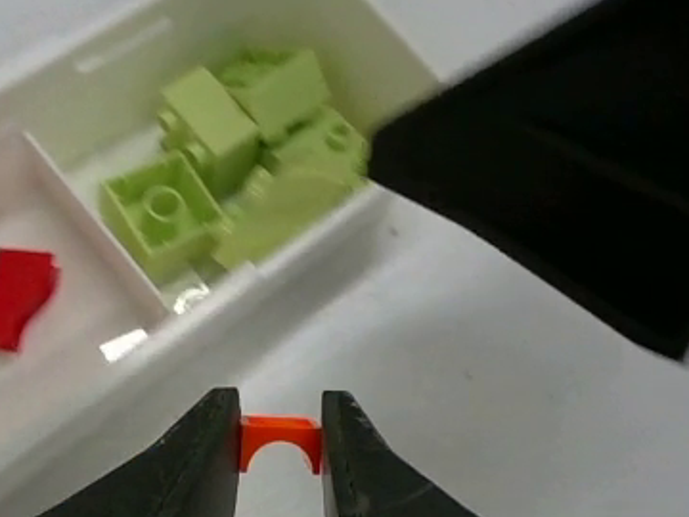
Operator: Does the width of the yellow-green curved lego seen at 159,209 fall short of 0.063 m? True or false?
Robot: true
Operator: Please say which way the yellow-green curved lego seen at 159,209 must be moved horizontally for it to be centred in this photo.
Robot: right
